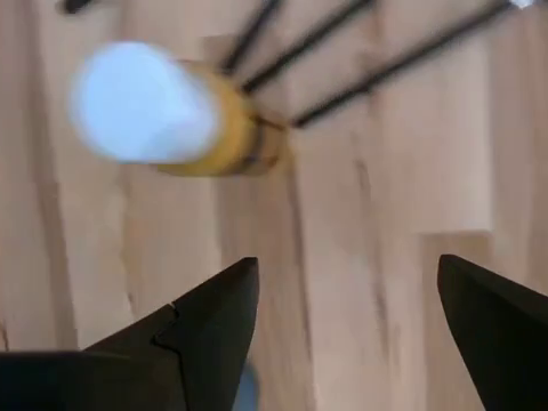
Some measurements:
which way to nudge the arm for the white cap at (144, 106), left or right left
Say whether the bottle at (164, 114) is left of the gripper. yes
